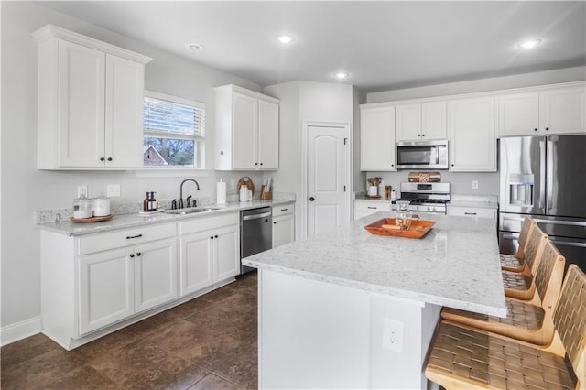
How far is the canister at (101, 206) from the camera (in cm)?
286.5
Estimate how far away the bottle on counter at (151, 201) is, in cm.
340.2
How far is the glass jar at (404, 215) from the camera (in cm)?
238.0
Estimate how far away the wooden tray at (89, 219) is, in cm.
275.0
